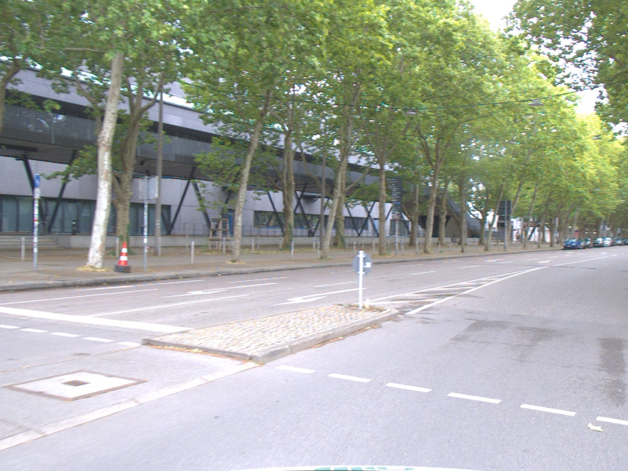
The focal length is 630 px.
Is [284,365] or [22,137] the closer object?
[284,365]

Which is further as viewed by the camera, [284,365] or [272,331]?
[272,331]

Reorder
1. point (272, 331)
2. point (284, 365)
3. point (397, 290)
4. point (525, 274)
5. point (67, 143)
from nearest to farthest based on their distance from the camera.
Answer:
point (284, 365), point (272, 331), point (397, 290), point (525, 274), point (67, 143)

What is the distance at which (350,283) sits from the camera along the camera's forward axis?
19.0 metres

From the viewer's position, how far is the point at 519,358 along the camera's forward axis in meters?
8.00

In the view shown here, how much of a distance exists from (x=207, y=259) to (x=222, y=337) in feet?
75.5

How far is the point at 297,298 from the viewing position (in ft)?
46.8

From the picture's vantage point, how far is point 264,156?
40.7m

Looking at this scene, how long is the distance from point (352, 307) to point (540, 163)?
4907cm

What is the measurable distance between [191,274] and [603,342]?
1546 cm

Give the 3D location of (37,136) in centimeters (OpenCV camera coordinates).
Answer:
(-1454, -497, 3374)

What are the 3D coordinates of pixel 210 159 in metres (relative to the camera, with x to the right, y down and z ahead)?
(-5.96, -4.15, 36.58)

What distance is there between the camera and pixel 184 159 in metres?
42.9

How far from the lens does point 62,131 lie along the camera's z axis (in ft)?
114

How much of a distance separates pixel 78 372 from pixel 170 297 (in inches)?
322

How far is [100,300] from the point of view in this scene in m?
14.1

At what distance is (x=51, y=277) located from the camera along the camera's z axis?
19.2 m

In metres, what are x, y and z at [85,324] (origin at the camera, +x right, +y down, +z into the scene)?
(-3.72, 1.38, 10.44)

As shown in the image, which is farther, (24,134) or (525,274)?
(24,134)

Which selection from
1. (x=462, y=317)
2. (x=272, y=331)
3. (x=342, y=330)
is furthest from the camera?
(x=462, y=317)

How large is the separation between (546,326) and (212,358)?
6.31 metres

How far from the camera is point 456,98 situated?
37.0 meters

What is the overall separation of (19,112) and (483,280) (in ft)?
82.1
